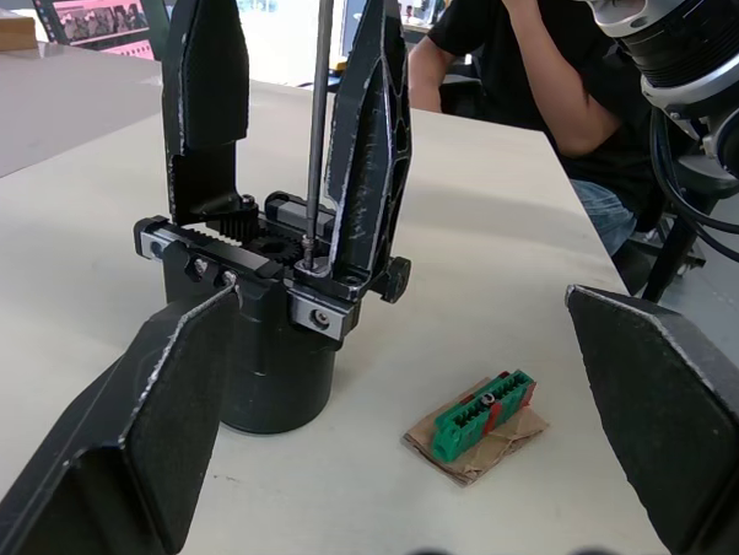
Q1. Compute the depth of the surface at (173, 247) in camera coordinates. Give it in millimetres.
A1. The depth is 137 mm.

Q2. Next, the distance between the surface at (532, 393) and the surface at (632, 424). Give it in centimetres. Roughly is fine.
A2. Just about 12 cm.

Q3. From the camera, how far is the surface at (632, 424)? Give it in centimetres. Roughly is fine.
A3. It's about 8 cm away.

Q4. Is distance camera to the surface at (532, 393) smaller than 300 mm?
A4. yes

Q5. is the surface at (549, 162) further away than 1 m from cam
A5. no

